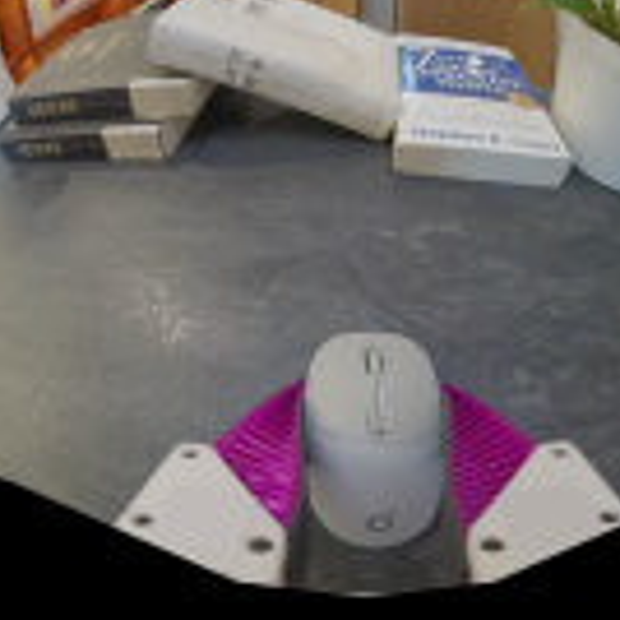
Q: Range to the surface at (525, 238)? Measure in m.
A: 0.25 m.
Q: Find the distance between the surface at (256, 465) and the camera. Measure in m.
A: Approximately 0.11 m.
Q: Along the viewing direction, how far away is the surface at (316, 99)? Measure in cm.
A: Its depth is about 28 cm.
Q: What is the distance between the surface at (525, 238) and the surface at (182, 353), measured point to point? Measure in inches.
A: Just about 9 in.
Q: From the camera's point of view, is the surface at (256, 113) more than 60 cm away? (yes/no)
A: no
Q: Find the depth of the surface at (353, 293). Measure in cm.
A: I'd estimate 24 cm.
